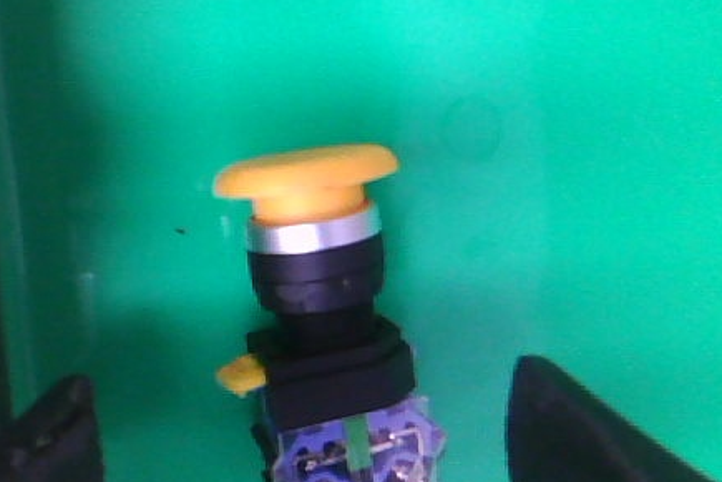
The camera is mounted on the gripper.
how far is the yellow-capped push button located at (311, 185) away from the gripper tips
Measure in inches. 1.6
